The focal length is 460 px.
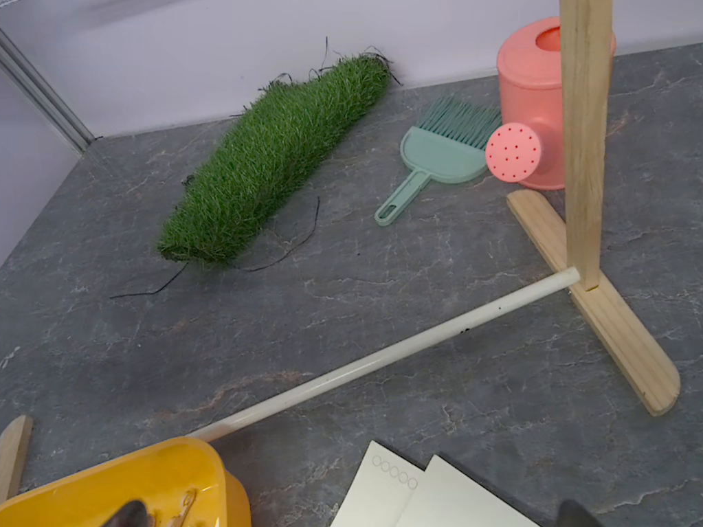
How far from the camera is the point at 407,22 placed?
58.4 centimetres

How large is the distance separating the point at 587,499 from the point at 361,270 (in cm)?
26.9

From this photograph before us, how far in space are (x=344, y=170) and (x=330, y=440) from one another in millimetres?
319

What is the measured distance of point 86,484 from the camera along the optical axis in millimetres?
378

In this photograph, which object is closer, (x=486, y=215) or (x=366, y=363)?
(x=366, y=363)

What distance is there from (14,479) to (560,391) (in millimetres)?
526

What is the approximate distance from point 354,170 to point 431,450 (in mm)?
335

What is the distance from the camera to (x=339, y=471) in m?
0.37

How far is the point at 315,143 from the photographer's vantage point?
584mm

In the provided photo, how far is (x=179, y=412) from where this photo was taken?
0.46m

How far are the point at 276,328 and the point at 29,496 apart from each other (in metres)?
0.24

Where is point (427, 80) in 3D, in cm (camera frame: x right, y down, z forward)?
(10.5, -23.3, 63.5)

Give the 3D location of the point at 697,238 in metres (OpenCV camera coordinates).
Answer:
(0.291, -0.019, 0.391)

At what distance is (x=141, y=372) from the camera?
0.50 m

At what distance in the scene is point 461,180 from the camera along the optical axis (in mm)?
509

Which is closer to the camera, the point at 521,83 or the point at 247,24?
the point at 521,83

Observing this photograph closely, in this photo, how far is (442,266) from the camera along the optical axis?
1.497ft

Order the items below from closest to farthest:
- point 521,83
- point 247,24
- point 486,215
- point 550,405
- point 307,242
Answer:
1. point 550,405
2. point 521,83
3. point 486,215
4. point 307,242
5. point 247,24

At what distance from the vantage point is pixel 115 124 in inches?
33.73

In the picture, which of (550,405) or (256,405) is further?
(256,405)

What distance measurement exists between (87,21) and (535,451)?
2.626 feet

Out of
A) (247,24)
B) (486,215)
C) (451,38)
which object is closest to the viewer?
(486,215)

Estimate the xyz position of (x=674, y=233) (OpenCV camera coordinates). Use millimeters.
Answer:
(278, -24, 401)
